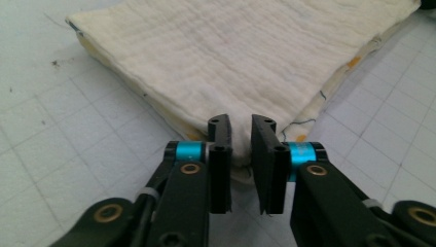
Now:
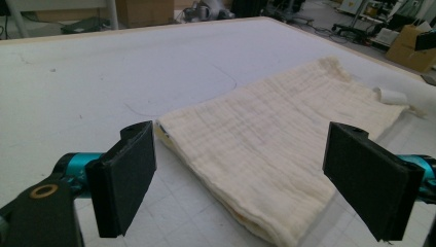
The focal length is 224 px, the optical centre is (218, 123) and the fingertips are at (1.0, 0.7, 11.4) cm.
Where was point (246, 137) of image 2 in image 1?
[201, 35]
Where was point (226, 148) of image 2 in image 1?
[172, 48]
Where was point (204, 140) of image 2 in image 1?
[138, 38]
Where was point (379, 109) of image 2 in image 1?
[396, 0]
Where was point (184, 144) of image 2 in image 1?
[106, 40]
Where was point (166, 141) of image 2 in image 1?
[82, 42]
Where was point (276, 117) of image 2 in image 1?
[248, 10]
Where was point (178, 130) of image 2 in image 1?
[97, 24]
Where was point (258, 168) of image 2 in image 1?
[213, 73]
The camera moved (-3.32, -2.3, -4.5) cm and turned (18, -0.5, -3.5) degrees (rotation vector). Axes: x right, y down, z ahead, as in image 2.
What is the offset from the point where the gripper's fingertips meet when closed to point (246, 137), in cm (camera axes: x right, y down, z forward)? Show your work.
Match in image 1: (201, 35)
Lens distortion: small
Without the rotation = (201, 35) rotated by (-18, 0.5, 3.5) degrees = (207, 109)
Shift in x = 207 - 246 = -39 px
Pixels from centre = 207 - 218 = -11 px
Depth = (focal length * move right - pixels from centre * move ahead) / shift = (224 * (-3.32) - (-11) * (-4.5)) / (-39) = (-743.68 - 49.5) / (-39) = -793.18 / (-39) = 20.3 cm
Right of the camera = (x - centre x) * depth / focal length = (246 - 218) * 20.3 / 224 = 2.5 cm
Down from the camera = (y - centre y) * depth / focal length = (137 - 123) * 20.3 / 224 = 1.3 cm
Offset = (right, down, depth) - fingertips = (2.5, 1.3, 20.3) - (1.0, 0.7, 11.4) = (1.5, 0.6, 8.9) cm
If I closed now, would that point be between the fingertips? no
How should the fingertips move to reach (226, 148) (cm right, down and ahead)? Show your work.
Match in image 1: (172, 48)
Lens distortion: small
Without the rotation = (172, 48) rotated by (-18, 0.5, 3.5) degrees = (179, 119)
Shift in x = 179 - 226 = -47 px
Pixels from centre = 179 - 218 = -39 px
Depth = (focal length * move right - pixels from centre * move ahead) / shift = (224 * (-3.32) - (-39) * (-4.5)) / (-47) = (-743.68 - 175.5) / (-47) = -919.18 / (-47) = 19.6 cm
Right of the camera = (x - centre x) * depth / focal length = (226 - 218) * 19.6 / 224 = 0.7 cm
Down from the camera = (y - centre y) * depth / focal length = (148 - 123) * 19.6 / 224 = 2.2 cm
Offset = (right, down, depth) - fingertips = (0.7, 2.2, 19.6) - (1.0, 0.7, 11.4) = (-0.3, 1.5, 8.2) cm
If I closed now, would that point be between the fingertips? no
